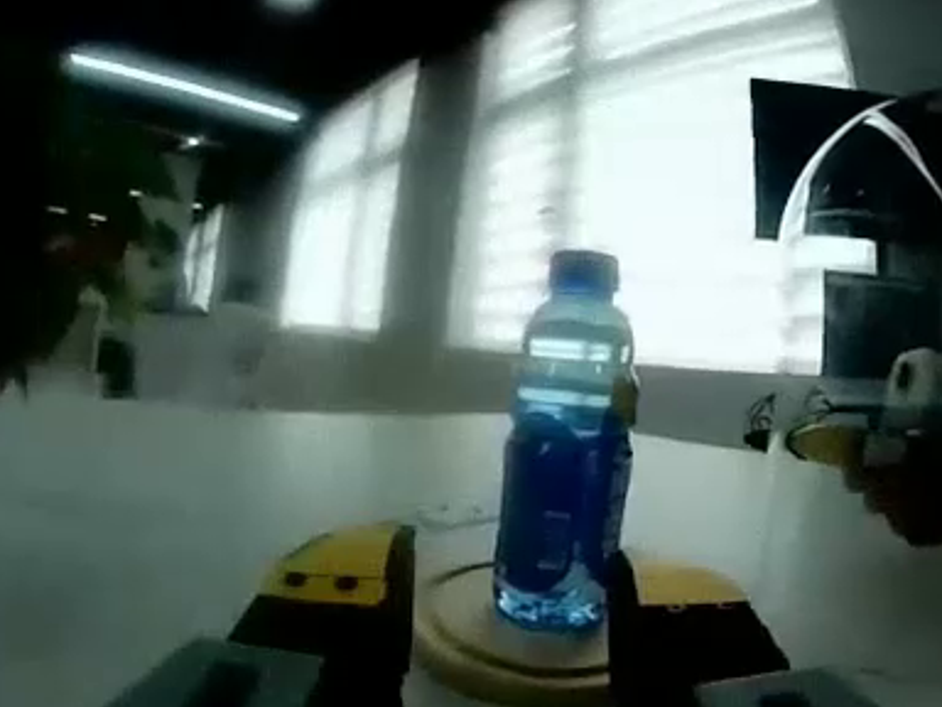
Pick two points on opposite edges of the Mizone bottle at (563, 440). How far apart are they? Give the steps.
Real size ~ 6.3 cm
Edges: (508, 435), (628, 446)
Size in the image = sqrt((628 - 508)**2 + (446 - 435)**2) = 121 px
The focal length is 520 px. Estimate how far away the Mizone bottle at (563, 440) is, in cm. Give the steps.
Depth = focal length * real size / size in the image = 520 * 6.3 / 121 = 27.1 cm
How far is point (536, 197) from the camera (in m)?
2.178
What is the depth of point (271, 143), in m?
4.623
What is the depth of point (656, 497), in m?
0.617
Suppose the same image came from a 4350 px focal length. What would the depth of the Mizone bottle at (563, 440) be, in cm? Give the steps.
Depth = focal length * real size / size in the image = 4350 * 6.3 / 121 = 226.5 cm
